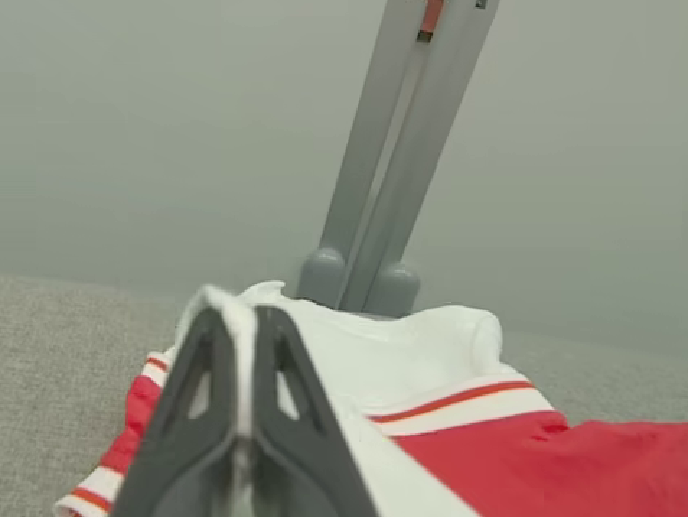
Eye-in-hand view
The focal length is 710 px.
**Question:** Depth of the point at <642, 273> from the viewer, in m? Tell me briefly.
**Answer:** The camera is separated from the point at <642, 273> by 0.710 metres.

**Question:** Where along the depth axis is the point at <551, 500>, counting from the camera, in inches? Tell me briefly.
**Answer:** Relative to the camera, the point at <551, 500> sits at a depth of 9.7 inches.

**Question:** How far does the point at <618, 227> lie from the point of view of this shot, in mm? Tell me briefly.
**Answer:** Measured from the camera, the point at <618, 227> is 678 millimetres away.

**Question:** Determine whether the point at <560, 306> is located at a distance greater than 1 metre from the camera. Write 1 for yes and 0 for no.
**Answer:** 0

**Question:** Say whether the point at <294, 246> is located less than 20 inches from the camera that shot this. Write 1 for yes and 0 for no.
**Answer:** 0

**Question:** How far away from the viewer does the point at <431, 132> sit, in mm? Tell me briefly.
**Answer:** Looking through the camera, the point at <431, 132> is about 600 millimetres away.

